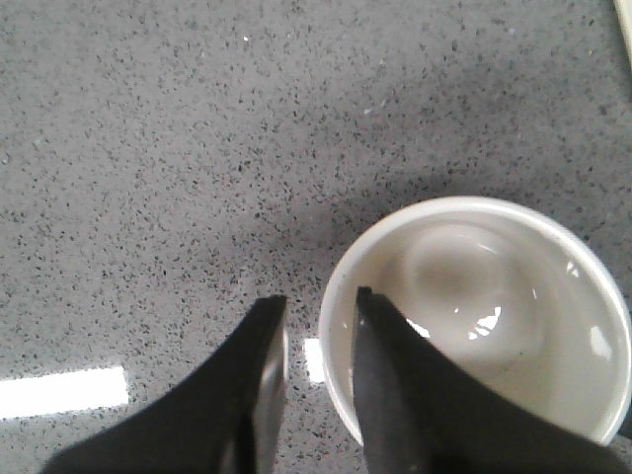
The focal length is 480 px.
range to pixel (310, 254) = 26 centimeters
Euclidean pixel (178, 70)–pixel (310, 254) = 13 centimeters
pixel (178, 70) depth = 28 centimeters
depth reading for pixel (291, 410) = 25 centimeters
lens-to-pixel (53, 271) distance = 29 centimeters
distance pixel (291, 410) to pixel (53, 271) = 16 centimeters
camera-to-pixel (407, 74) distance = 25 centimeters
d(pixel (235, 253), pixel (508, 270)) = 14 centimeters
